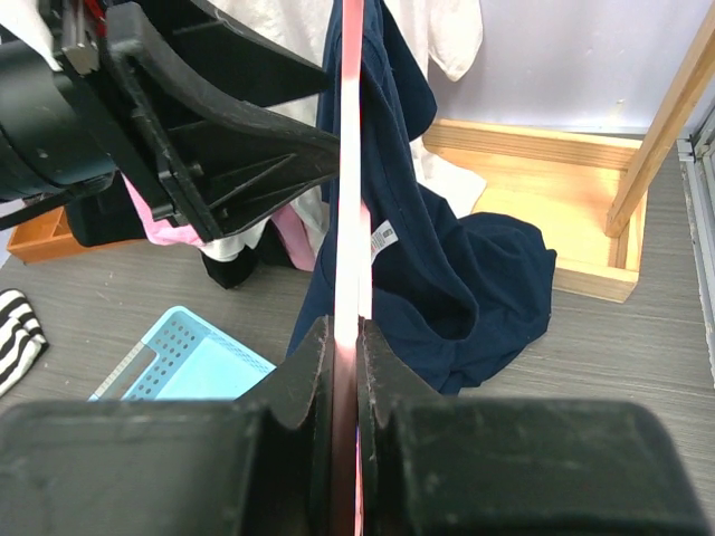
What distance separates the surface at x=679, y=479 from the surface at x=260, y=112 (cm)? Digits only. 17.8
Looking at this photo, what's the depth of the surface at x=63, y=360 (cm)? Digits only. 66.2
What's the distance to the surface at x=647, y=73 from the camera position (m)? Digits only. 0.632
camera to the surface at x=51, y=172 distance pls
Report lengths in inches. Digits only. 6.8
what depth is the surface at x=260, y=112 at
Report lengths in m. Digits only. 0.178
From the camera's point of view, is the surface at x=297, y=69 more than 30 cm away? no
